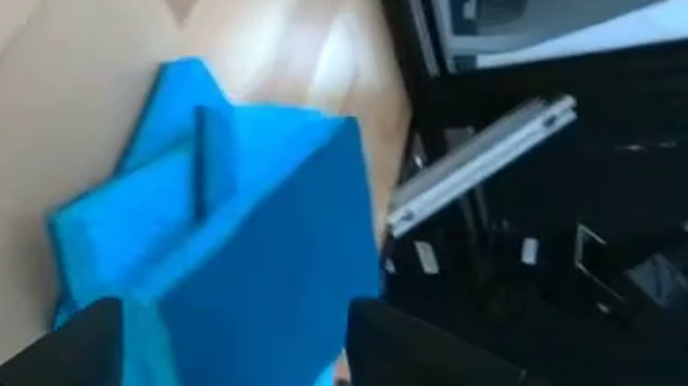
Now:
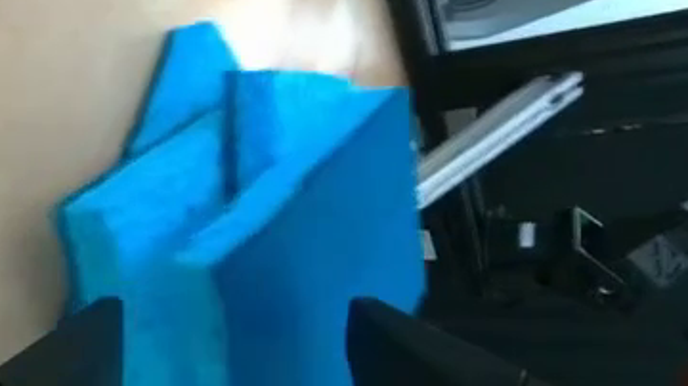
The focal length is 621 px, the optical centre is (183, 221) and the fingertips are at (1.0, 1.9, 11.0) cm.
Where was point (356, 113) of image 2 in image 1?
[310, 144]
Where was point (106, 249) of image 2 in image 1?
[90, 254]
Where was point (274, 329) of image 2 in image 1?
[228, 335]
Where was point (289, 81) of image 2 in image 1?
[254, 115]
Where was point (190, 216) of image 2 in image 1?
[165, 230]
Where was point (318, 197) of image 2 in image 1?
[270, 221]
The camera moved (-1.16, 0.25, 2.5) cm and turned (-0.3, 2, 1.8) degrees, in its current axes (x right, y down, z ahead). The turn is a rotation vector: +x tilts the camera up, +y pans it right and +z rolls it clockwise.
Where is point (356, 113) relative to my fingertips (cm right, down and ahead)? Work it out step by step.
Same point in image 1: (310, 144)
Lens distortion: small
Without the rotation = (310, 144) rotated by (0.3, -2, -1.8) degrees = (285, 138)
Shift in x = 285 - 356 = -71 px
Pixels from centre = 285 - 183 = 102 px
Depth = (focal length · move right - pixels from centre · move ahead) / shift = (621 · (-1.16) - 102 · 2.5) / (-71) = (-720.36 - 255) / (-71) = -975.36 / (-71) = 13.7 cm
Right of the camera = (x - centre x) · depth / focal length = (356 - 183) · 13.7 / 621 = 3.8 cm
Down from the camera = (y - centre y) · depth / focal length = (113 - 221) · 13.7 / 621 = -2.4 cm
Offset = (right, down, depth) - fingertips = (3.8, -2.4, 13.7) - (1.0, 1.9, 11.0) = (2.8, -4.3, 2.7) cm
Between the fingers? no
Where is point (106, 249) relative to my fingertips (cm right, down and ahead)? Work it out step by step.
Same point in image 1: (90, 254)
Lens distortion: small
Without the rotation = (90, 254) rotated by (0.3, -2, -1.8) degrees = (69, 254)
Shift in x = 69 - 106 = -37 px
Pixels from centre = 69 - 183 = -114 px
Depth = (focal length · move right - pixels from centre · move ahead) / shift = (621 · (-1.16) - (-114) · 2.5) / (-37) = (-720.36 - (-285)) / (-37) = -435.36 / (-37) = 11.8 cm
Right of the camera = (x - centre x) · depth / focal length = (106 - 183) · 11.8 / 621 = -1.5 cm
Down from the camera = (y - centre y) · depth / focal length = (249 - 221) · 11.8 / 621 = 0.5 cm
Offset = (right, down, depth) - fingertips = (-1.5, 0.5, 11.8) - (1.0, 1.9, 11.0) = (-2.5, -1.4, 0.8) cm
Between the fingers? maybe
